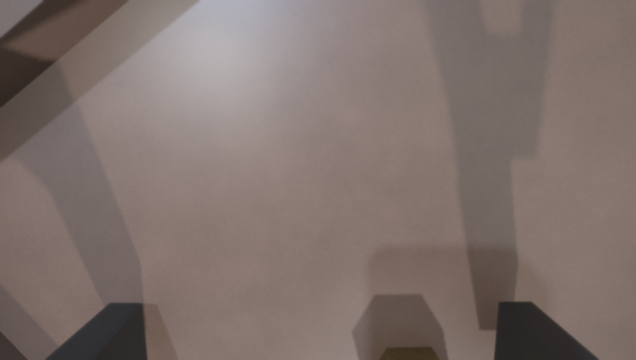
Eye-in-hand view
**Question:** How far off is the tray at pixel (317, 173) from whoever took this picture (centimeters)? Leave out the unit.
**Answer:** 12.6

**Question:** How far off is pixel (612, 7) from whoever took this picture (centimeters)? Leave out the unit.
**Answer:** 11.6

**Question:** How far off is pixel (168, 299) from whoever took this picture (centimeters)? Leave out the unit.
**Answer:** 13.4

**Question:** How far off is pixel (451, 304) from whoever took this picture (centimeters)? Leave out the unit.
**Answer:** 13.4

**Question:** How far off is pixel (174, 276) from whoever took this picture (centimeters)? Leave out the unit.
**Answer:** 13.2

